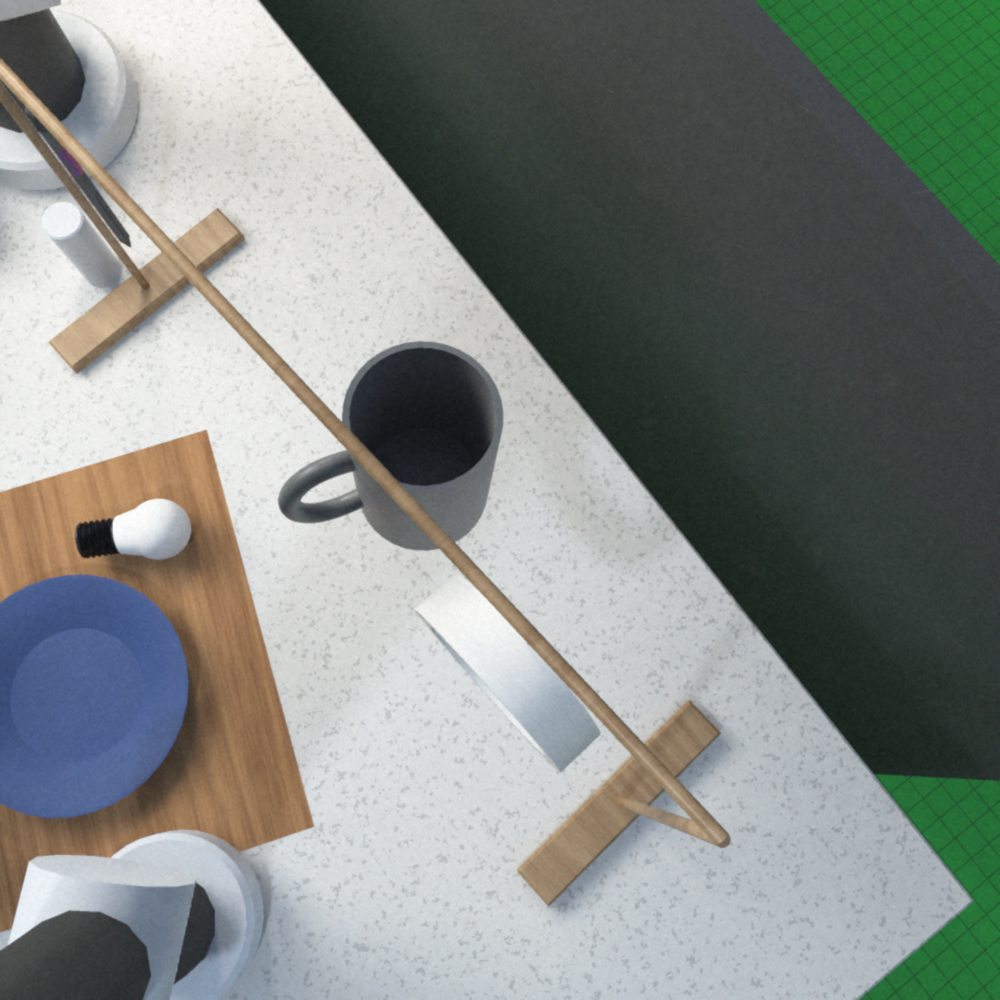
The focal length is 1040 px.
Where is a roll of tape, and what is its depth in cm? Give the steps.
Pixel: (509, 671)
Endpoints: (435, 591), (582, 751)
Size in the image = √((582 - 435)² + (751 - 591)²) = 217 px
True size ≈ 9.2 cm
Distance from the camera = focal length · true size / size in the image = 1040 · 9.2 / 217 = 44.1 cm
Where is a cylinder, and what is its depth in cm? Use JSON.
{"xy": [81, 244], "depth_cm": 71.8}
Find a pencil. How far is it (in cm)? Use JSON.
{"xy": [82, 181], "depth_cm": 52.2}
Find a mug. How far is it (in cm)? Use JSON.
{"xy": [417, 439], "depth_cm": 54.1}
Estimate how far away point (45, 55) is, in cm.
72.2
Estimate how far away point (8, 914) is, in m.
0.674
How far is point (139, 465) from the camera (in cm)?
74.6
